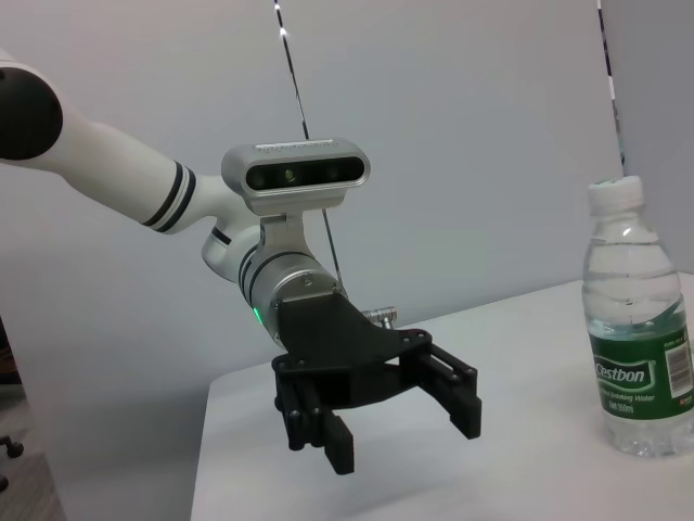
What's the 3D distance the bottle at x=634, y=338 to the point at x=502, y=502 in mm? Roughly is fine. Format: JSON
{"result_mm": 130}
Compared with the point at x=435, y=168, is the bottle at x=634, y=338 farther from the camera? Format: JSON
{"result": false}
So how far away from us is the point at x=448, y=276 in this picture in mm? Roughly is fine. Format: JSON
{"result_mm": 887}
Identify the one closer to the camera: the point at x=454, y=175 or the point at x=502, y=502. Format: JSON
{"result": "point at x=502, y=502"}
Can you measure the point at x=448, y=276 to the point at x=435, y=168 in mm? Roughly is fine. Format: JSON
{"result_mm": 145}
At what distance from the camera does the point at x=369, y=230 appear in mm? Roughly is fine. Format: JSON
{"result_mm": 863}
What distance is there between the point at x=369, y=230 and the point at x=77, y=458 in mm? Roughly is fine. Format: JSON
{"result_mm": 471}
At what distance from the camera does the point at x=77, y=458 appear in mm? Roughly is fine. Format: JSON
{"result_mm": 840}
